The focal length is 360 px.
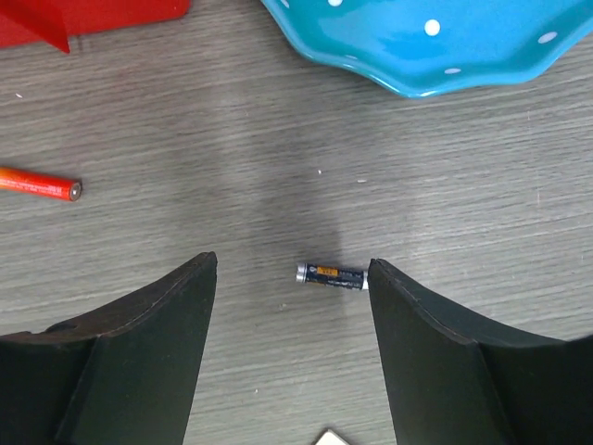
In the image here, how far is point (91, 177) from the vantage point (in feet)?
0.593

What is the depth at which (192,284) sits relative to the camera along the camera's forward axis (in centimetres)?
11.8

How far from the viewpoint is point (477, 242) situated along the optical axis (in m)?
0.186

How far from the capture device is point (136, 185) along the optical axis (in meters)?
0.181

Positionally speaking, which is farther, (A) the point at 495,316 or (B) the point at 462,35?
(A) the point at 495,316

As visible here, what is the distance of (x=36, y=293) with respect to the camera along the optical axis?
185 mm

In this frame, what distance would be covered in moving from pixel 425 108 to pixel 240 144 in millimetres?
94

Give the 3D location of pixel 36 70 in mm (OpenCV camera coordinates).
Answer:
(-128, -74, 176)

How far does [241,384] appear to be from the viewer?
190 mm

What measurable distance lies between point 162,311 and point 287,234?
98mm

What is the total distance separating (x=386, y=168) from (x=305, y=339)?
0.320 ft

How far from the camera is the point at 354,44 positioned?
163mm

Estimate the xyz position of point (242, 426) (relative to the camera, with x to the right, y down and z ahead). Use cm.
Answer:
(-3.0, 10.9, 19.2)

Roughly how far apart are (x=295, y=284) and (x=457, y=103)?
0.400ft

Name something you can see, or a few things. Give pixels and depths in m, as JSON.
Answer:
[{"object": "thin red-orange battery", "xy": [37, 184], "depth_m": 0.171}, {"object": "blue white-dotted ceramic plate", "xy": [435, 42], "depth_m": 0.168}, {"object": "grey wood-grain table", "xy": [232, 130], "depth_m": 0.180}]

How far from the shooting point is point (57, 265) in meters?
0.184
